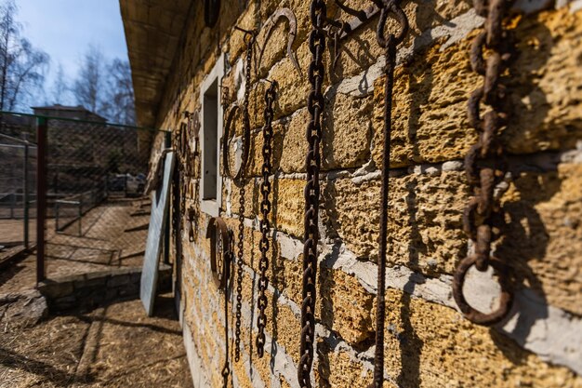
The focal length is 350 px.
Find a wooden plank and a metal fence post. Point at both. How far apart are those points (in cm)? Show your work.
Wooden plank: pixel (156, 237), depth ≈ 362.9 cm
Metal fence post: pixel (40, 197), depth ≈ 341.5 cm
Difference in the image plane ≈ 112.9 cm
Depth difference = 362.9 − 341.5 = 21.4 cm
Distance = √(difference in the image plane² + depth difference²) = √(112.9² + 21.4²) = 114.9 cm
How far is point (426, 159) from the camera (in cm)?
78.9
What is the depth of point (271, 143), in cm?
135.5
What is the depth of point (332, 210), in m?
1.028
